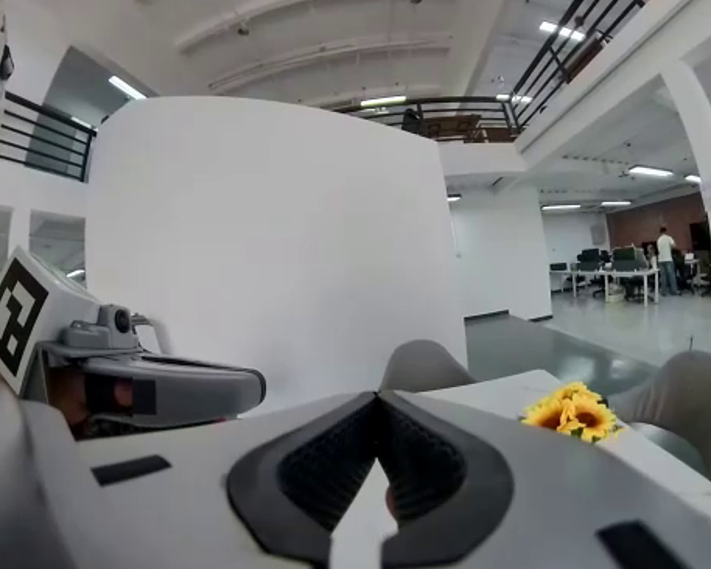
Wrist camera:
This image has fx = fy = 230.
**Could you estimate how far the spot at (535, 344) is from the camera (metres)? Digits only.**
2.48

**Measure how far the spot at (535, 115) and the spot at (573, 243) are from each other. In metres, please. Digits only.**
3.54

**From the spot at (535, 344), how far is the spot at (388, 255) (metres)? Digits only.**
2.49

